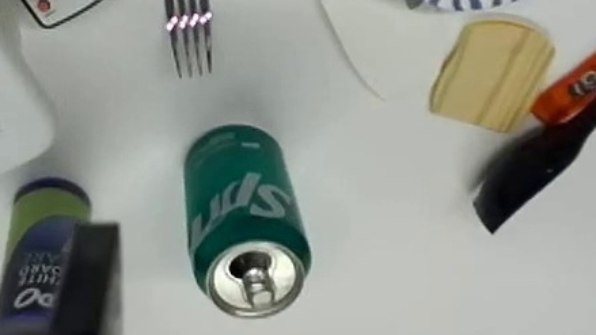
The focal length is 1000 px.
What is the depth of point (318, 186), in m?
0.650
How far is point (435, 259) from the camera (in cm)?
68.9
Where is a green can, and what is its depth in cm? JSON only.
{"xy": [249, 244], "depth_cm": 52.1}
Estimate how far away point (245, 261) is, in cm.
53.5
